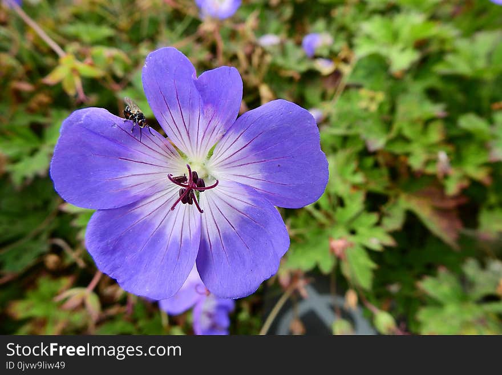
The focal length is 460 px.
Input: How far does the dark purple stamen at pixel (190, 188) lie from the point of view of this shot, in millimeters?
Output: 86 millimeters
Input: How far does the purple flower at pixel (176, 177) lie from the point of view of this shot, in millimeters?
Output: 89 millimeters
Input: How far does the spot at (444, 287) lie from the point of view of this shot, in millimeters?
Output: 134 millimeters
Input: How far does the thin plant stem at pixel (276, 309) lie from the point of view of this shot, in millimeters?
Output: 134 millimeters
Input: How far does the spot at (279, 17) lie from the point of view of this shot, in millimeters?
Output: 164 millimeters
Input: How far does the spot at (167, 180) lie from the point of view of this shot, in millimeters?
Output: 91 millimeters
